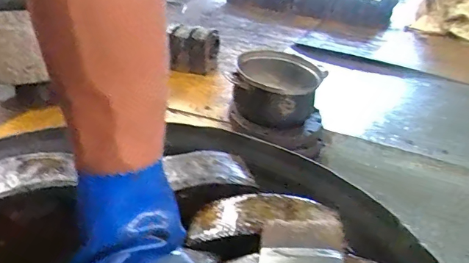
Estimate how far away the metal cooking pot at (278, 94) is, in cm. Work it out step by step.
Endpoints: (228, 75), (327, 75)
Real size ~ 27.1 cm
Size in pixels = 327 - 228 = 99 px
Focal length ~ 420 px
Depth = focal length * real size / size in pixels = 420 * 27.1 / 99 = 115.0 cm
